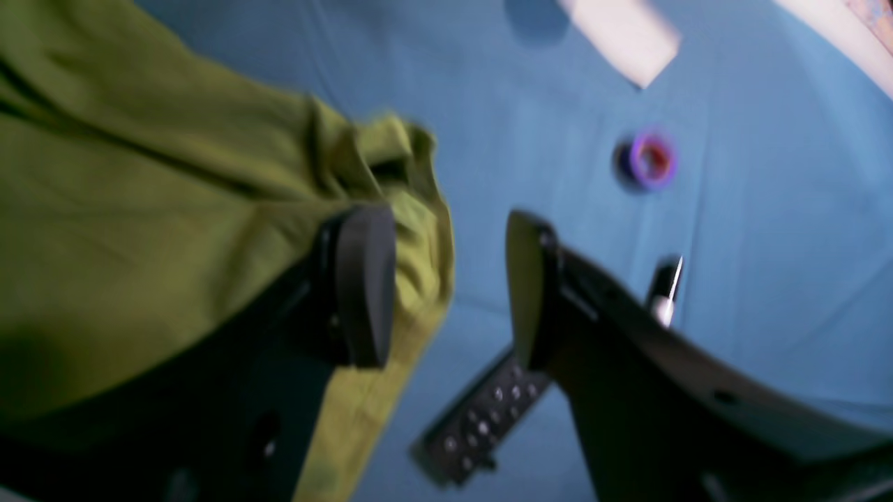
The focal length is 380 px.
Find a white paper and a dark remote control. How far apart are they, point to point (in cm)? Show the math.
White paper: pixel (633, 37), depth ≈ 35.8 cm
Dark remote control: pixel (466, 434), depth ≈ 25.8 cm
Gap across the image ≈ 36.4 cm
Depth gap = 35.8 - 25.8 = 10.0 cm
Distance = √(gap across the image² + depth gap²) = √(36.4² + 10.0²) = 37.7 cm
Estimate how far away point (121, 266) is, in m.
0.213
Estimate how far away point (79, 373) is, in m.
0.204
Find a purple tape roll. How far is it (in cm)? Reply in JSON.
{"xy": [652, 154], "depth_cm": 34.4}
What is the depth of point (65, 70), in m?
0.221
